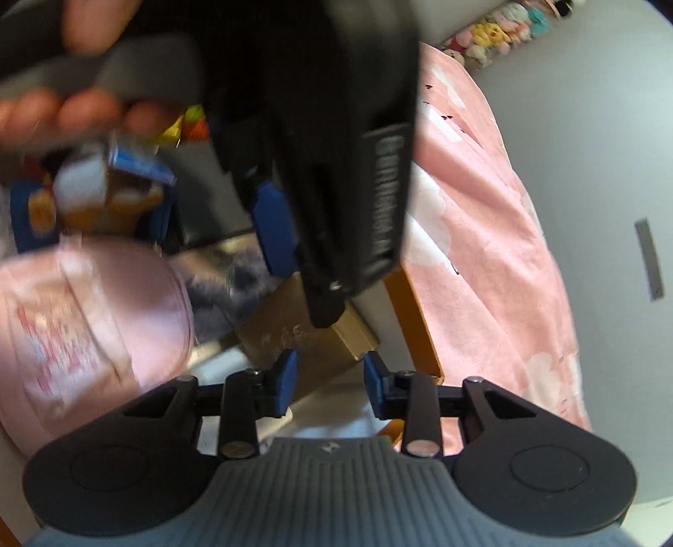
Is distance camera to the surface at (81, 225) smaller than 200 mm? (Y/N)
Y
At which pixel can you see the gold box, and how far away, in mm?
(294, 333), 163 mm
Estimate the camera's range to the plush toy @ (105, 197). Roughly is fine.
114 mm
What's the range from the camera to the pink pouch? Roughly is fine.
106 mm
